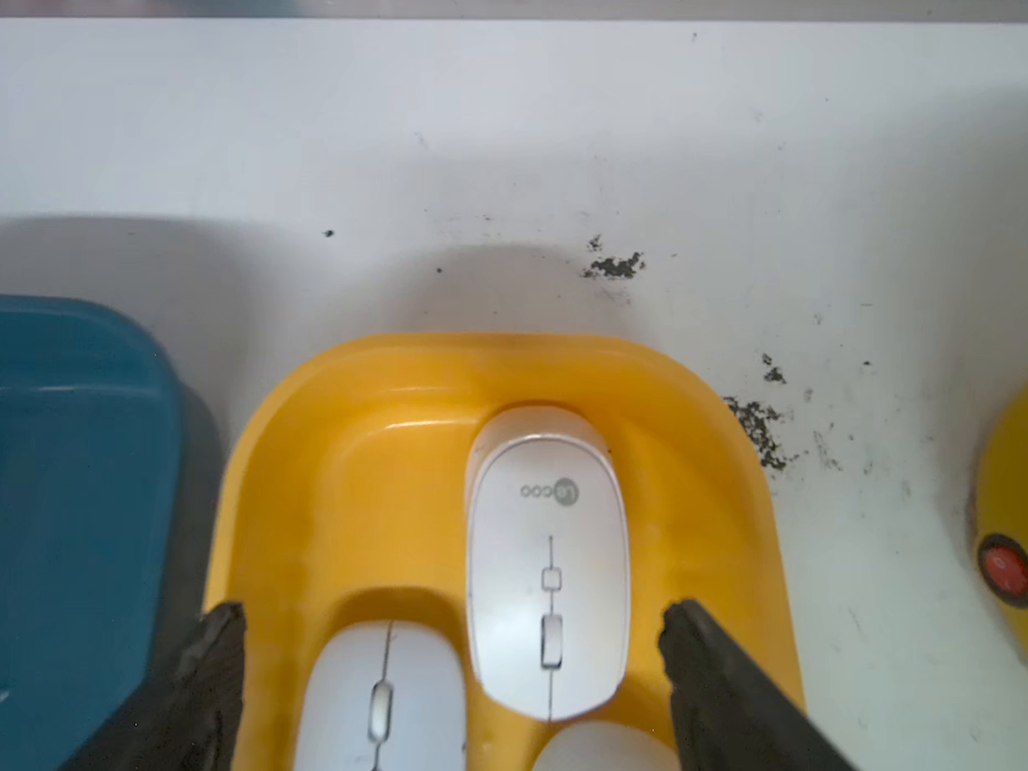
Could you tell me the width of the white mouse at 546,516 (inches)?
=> It's about 2.2 in across.
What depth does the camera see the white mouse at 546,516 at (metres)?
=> It's about 0.196 m away.
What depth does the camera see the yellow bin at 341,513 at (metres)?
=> About 0.223 m.
